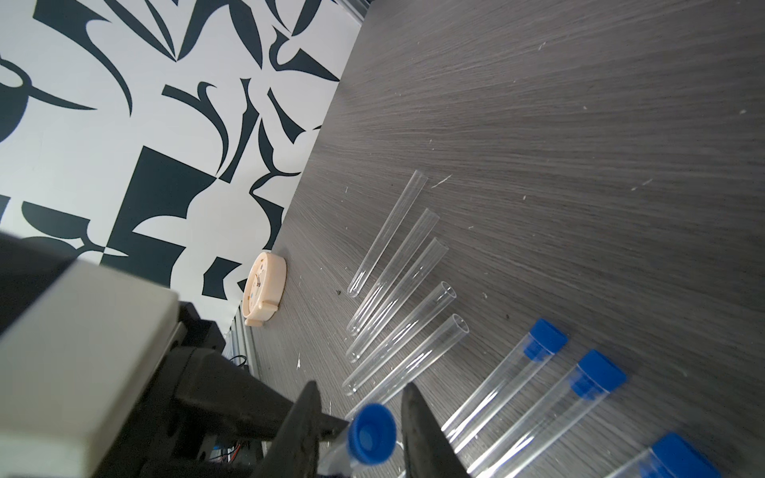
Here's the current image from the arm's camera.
Is the gripper going to be short of the bare test tube near (x=418, y=180) even after moving 45 cm in the direction it points?

no

What lateral offset separates the bare test tube near (x=418, y=180) from the gripper's fingertips? (in centimeters) Round it. Use signs: + is left.

-5

How far are the pincers' tips from the blue stopper near (x=548, y=342)? (in centimeters) Round it.

11

